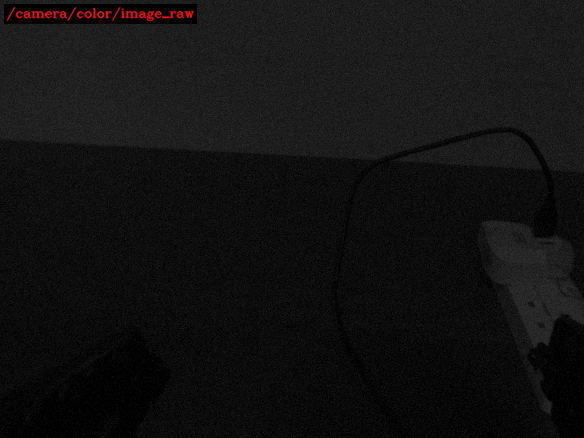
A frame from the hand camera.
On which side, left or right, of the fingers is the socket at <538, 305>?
Confirmed: right.

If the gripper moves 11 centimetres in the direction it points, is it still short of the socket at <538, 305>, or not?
yes

